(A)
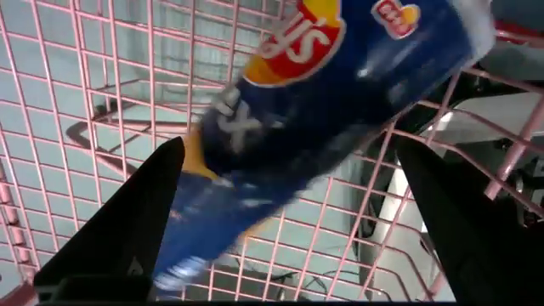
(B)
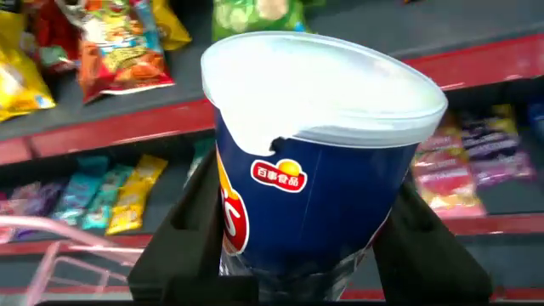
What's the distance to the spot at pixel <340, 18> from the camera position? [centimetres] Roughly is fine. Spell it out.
thirty-eight centimetres

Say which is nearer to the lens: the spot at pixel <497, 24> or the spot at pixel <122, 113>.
the spot at pixel <497, 24>

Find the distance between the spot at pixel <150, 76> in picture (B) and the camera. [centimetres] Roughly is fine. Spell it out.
forty centimetres

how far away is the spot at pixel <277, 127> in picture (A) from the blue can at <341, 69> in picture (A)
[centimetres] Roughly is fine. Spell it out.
four centimetres

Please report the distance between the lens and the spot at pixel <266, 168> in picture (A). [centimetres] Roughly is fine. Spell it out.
thirteen centimetres

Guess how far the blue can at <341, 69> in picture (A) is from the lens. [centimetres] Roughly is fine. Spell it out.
eleven centimetres

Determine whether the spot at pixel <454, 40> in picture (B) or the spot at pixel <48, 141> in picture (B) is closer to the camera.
the spot at pixel <454, 40> in picture (B)

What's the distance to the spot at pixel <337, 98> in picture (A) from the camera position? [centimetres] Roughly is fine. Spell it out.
eleven centimetres

